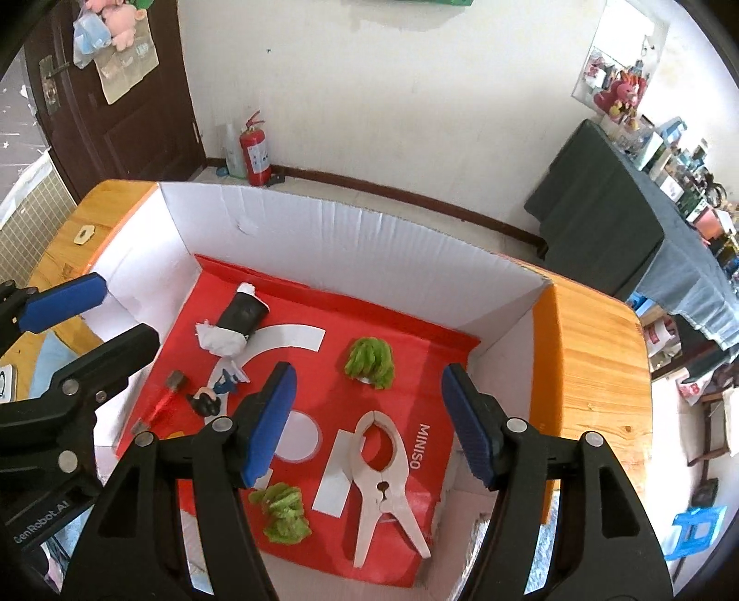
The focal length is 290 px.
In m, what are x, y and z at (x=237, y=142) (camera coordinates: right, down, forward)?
(-0.580, -0.730, 1.053)

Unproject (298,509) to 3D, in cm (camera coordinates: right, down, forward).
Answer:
(-3.9, 11.8, 13.1)

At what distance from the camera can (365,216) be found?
0.147 meters

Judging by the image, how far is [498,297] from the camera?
0.157m

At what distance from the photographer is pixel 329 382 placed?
0.192 m

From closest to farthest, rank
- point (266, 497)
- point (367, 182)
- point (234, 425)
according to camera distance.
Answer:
point (234, 425), point (266, 497), point (367, 182)

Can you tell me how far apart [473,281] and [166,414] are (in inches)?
8.70

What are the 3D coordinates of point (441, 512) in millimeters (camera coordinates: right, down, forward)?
(51, 140, 150)

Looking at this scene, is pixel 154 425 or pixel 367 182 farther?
pixel 367 182

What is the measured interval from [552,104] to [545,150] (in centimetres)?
20.6

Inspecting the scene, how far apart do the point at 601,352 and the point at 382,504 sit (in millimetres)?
271

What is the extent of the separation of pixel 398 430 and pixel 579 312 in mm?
243

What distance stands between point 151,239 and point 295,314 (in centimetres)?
12.7

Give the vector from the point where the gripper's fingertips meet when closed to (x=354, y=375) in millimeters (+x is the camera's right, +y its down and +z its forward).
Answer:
(-8, 12, 59)

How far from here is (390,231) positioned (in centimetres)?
14.9

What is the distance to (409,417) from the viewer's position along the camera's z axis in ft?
0.604

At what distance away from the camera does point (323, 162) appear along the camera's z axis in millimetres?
1192

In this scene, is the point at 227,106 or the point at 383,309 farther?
the point at 227,106

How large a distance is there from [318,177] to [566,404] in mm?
1329

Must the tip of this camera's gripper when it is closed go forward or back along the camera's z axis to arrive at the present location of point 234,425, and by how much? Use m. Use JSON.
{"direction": "back", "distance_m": 0.058}

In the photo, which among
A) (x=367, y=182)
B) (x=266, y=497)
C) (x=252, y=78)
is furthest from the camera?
(x=367, y=182)

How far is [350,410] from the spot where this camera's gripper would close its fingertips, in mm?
66

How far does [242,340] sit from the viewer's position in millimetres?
185

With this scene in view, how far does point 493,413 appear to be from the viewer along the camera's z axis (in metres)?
0.080

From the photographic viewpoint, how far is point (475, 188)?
1.145 m

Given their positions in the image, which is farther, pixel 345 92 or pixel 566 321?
pixel 345 92

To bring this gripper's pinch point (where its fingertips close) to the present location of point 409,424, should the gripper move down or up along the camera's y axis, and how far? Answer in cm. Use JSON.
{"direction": "down", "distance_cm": 4.5}
